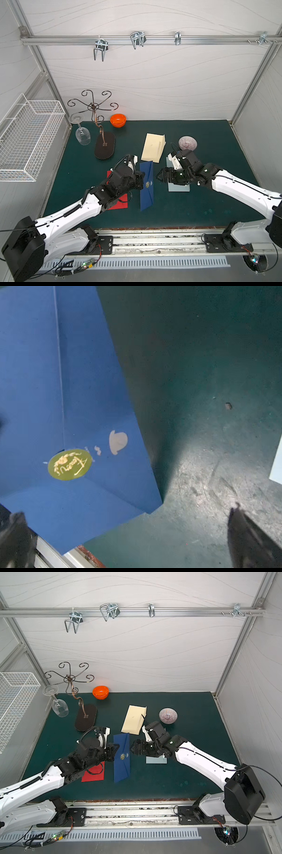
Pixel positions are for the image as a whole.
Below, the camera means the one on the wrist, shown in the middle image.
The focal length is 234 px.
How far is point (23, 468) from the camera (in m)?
0.168
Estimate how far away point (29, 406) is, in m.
0.143
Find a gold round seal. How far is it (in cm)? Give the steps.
Position in the image: (69, 465)
Endpoints: (48, 469), (92, 461)
Span in pixels = √((92 − 48)² + (469 − 461)²) = 45 px
True span ≈ 3.3 cm
Depth = focal length × true span ÷ span in pixels = 234 × 3.3 ÷ 45 = 17.2 cm
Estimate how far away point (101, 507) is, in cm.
21.4
